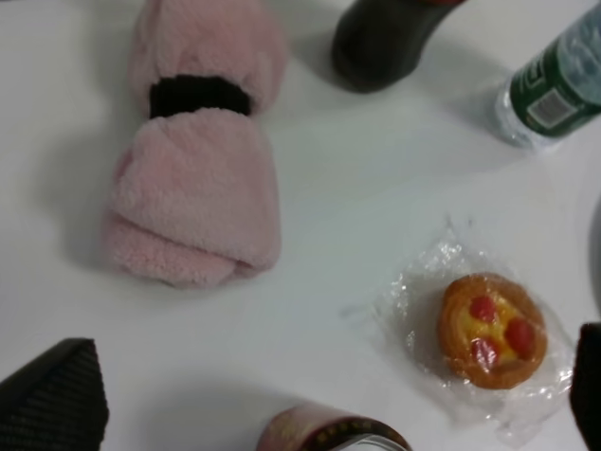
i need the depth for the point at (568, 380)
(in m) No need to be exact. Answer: That's 0.36 m.
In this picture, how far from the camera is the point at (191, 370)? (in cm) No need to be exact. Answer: Approximately 32 cm.
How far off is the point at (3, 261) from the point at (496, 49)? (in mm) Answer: Estimated: 353 mm.
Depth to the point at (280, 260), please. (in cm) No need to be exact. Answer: Looks like 34 cm.
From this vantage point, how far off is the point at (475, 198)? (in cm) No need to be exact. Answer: Looks like 39 cm.
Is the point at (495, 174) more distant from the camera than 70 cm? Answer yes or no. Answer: no
